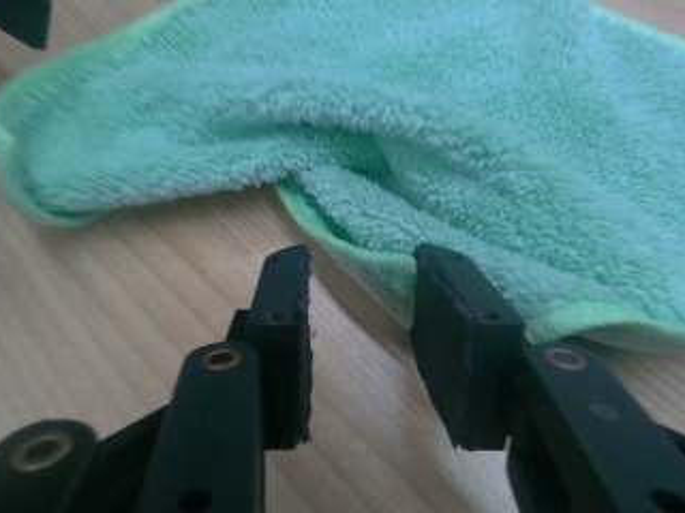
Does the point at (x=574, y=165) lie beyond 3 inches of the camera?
yep

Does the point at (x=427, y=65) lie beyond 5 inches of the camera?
yep

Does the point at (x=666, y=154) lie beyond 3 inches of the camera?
yep

